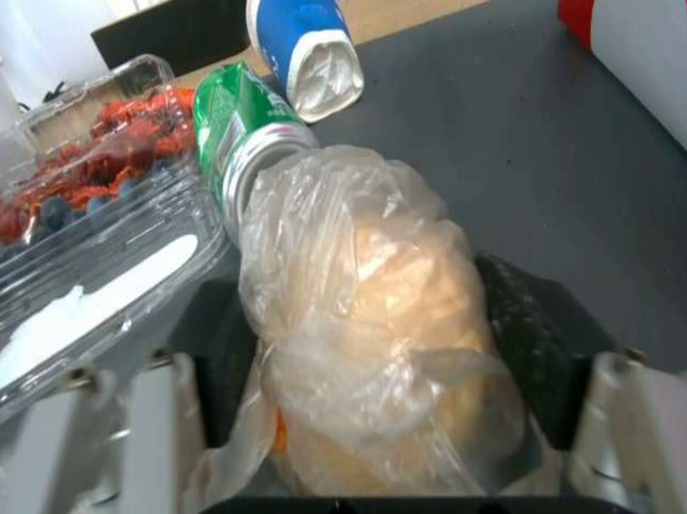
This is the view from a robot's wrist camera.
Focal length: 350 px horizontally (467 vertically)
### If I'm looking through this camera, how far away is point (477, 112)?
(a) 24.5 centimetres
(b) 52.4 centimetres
(a)

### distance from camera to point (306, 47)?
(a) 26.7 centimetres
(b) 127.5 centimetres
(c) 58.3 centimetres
(a)

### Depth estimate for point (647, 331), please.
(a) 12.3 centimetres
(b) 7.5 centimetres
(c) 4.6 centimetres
(a)

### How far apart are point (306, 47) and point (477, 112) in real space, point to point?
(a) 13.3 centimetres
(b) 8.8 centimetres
(a)

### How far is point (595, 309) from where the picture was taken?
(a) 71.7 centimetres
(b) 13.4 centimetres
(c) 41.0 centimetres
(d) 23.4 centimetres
(b)

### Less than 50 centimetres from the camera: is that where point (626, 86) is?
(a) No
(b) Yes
(b)

